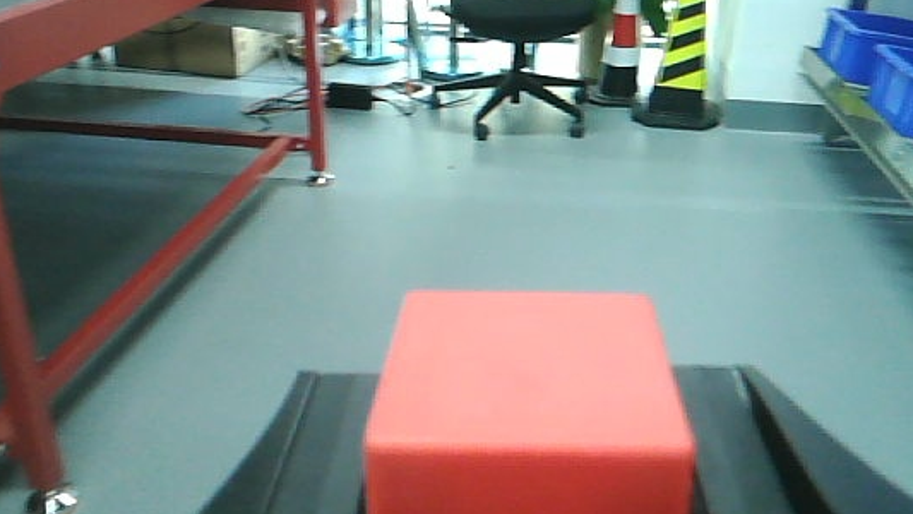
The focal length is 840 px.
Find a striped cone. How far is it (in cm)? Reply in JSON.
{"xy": [677, 103], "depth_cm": 329.2}
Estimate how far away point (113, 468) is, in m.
1.490
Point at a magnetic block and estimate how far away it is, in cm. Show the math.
Position in the image: (528, 444)
Edges: (365, 462), (694, 462)
Size in the image = 694 - 365 = 329 px
True size ~ 3.5 cm
Depth = focal length * true size / size in the image = 840 * 3.5 / 329 = 8.9 cm
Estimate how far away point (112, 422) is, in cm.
160.4
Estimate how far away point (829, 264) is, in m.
2.219
